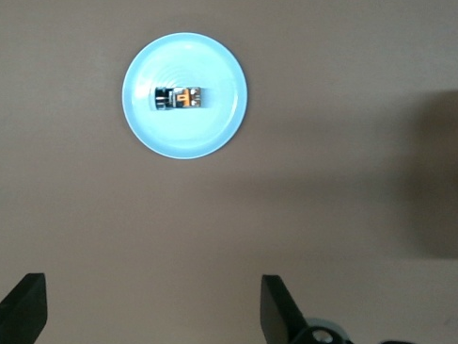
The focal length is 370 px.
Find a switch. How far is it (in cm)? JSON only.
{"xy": [180, 98], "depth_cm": 53.2}
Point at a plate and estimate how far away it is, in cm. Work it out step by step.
Location: (185, 136)
Opposite edges: (121, 96), (247, 96)
Span in pixels = 247 - 121 = 126 px
Physical span ~ 18.9 cm
Depth = focal length * physical span / span in pixels = 370 * 18.9 / 126 = 55.5 cm
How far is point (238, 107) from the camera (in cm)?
54.2
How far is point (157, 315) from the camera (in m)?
0.617
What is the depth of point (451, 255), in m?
0.557
